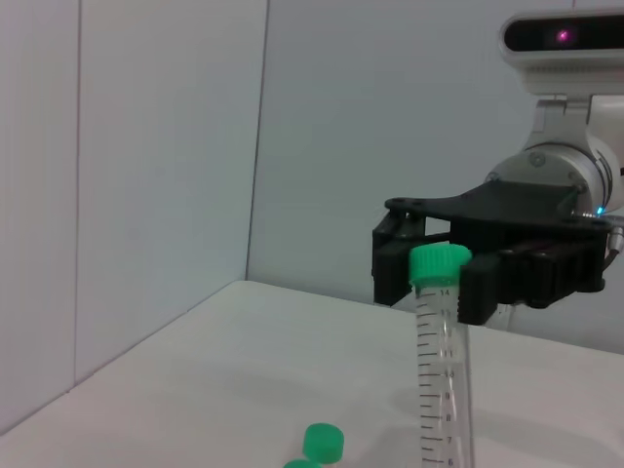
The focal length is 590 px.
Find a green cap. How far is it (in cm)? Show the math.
Position in the image: (324, 441)
Edges: (303, 443), (343, 443)
Size in pixels = 343 - 303 = 40 px
Physical size ≈ 2.1 cm
Depth = focal length × physical size / size in pixels = 590 × 2.1 / 40 = 31.0 cm
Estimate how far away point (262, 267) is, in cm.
90.5
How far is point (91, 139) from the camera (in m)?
0.51
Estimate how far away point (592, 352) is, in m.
0.78
